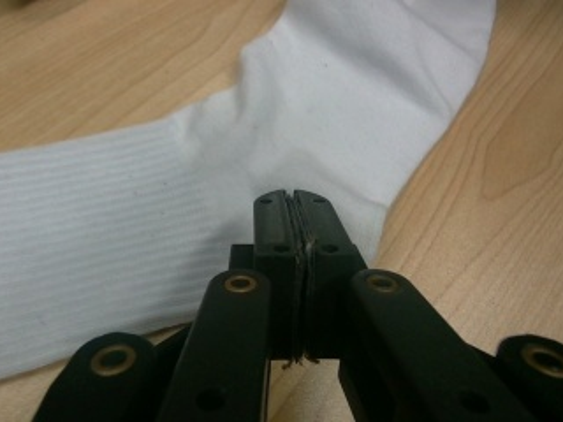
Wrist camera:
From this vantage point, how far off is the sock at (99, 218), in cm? It's about 11.8 centimeters away.
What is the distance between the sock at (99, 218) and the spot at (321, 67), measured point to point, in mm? Around 100 millimeters, point to point.
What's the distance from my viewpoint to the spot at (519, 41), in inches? 7.0 inches.
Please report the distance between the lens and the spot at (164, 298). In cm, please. Estimated at 11.2 centimeters.
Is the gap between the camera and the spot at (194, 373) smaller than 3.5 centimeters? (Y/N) N
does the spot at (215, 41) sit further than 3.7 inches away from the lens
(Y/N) Y
